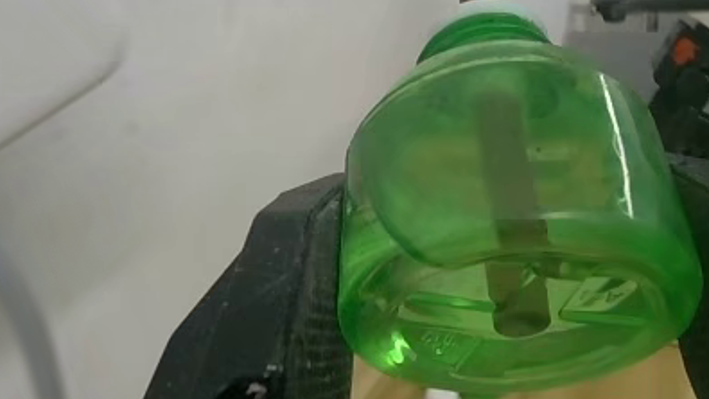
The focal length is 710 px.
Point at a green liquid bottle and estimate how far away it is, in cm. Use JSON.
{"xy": [521, 256], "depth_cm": 7.6}
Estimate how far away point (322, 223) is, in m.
0.08
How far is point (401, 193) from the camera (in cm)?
8.1
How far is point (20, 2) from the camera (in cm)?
12.1
